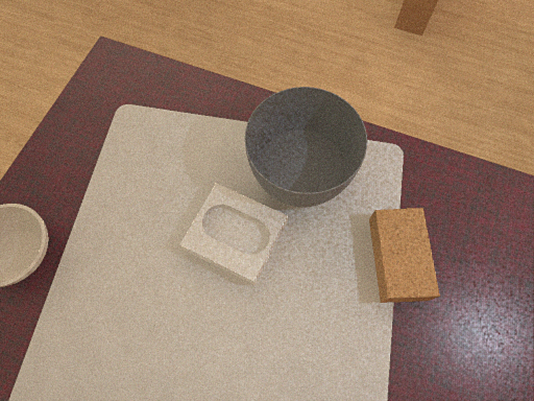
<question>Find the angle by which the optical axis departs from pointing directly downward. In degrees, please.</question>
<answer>22</answer>
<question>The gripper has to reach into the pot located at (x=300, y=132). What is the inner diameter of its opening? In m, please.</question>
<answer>0.133</answer>
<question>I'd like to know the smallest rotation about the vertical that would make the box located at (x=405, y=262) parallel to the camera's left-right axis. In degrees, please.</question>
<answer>88</answer>
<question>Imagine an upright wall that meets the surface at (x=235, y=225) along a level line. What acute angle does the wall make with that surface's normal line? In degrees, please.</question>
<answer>0</answer>
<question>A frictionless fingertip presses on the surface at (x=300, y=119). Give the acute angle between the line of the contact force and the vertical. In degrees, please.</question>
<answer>74</answer>
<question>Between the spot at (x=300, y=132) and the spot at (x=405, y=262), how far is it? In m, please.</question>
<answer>0.212</answer>
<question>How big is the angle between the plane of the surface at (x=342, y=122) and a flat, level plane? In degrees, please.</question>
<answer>81</answer>
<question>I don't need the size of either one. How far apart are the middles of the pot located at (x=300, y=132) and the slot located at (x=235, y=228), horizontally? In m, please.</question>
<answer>0.119</answer>
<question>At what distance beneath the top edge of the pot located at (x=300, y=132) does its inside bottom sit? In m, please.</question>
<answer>0.073</answer>
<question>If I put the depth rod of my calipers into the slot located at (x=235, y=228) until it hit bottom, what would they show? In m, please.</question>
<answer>0.011</answer>
